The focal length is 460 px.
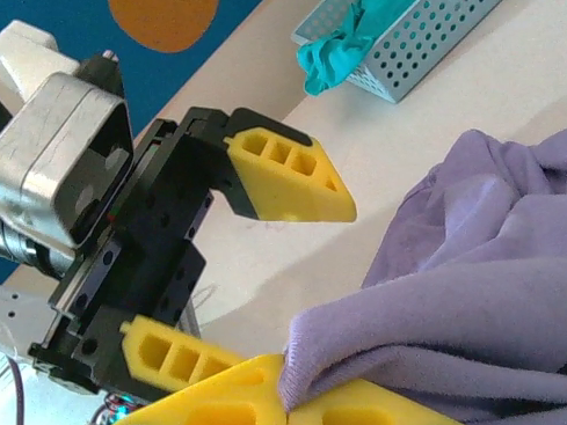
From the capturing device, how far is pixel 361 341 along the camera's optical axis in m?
0.077

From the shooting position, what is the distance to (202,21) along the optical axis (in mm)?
669

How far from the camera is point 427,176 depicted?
431 mm

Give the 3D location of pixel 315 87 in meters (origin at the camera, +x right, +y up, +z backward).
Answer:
(0.039, 0.150, -0.546)

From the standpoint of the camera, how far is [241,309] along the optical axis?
20.36 inches

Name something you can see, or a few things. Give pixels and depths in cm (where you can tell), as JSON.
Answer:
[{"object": "basket", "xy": [460, 7], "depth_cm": 50.7}, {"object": "t-shirt", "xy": [518, 273]}]

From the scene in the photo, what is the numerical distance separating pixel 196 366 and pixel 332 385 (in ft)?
0.322

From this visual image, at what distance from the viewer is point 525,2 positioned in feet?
1.628

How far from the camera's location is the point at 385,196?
0.470m

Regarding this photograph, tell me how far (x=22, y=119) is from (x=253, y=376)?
101 millimetres

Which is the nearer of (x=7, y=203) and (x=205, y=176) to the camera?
(x=7, y=203)

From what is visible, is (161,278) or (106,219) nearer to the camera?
(106,219)

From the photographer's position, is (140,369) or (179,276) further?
(179,276)

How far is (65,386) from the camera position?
1.514 ft

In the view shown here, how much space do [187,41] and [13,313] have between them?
0.441 m

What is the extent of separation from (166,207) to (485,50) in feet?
1.436

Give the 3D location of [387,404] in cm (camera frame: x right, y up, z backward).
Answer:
(1.6, -3.0, -7.0)

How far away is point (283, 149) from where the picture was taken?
207 mm
